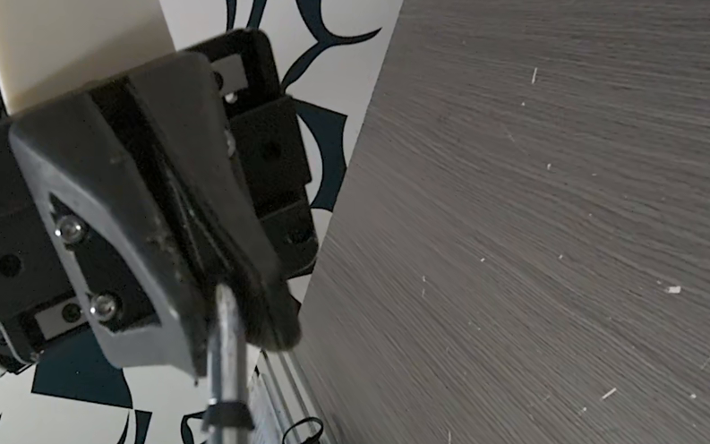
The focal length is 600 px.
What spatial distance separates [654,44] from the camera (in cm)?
36.7

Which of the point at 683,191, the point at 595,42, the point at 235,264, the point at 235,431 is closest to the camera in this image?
the point at 235,431

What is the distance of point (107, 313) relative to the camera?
140 millimetres

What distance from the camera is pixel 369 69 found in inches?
28.97

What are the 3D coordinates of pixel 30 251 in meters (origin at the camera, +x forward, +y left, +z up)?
(0.148, 0.088, -0.007)

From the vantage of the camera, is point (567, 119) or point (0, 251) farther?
point (567, 119)

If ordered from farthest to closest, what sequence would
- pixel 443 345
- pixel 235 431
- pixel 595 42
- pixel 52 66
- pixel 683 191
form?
pixel 443 345 > pixel 595 42 > pixel 683 191 > pixel 52 66 > pixel 235 431

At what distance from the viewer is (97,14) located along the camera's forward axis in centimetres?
13.7

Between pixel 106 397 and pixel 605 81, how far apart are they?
66.0 cm

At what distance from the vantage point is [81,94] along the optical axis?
0.437 feet

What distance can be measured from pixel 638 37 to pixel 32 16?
1.104 feet

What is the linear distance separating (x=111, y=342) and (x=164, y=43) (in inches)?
2.84

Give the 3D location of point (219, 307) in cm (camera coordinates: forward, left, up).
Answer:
(9.7, 2.3, -1.3)

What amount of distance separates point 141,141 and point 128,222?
0.104 ft

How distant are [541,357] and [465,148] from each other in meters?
0.176

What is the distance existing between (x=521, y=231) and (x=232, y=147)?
31.8 centimetres

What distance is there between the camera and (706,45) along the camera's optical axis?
34.0 cm

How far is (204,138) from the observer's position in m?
0.125

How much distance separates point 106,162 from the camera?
116 mm

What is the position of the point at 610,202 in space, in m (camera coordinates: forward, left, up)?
(0.365, -0.132, 0.008)

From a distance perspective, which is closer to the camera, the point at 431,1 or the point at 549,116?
the point at 549,116

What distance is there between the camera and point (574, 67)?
415mm

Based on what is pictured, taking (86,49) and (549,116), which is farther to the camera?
(549,116)
